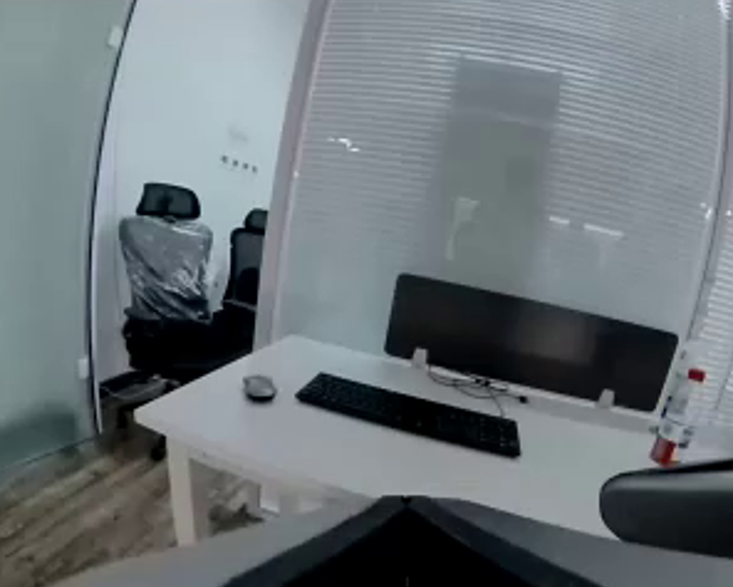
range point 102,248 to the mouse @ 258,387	1.56 m
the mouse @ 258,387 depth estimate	0.71 m
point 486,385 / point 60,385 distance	1.71 m
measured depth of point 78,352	1.43 m
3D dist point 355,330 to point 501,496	0.68 m
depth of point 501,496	0.50 m
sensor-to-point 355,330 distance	1.10 m
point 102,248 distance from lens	1.71 m
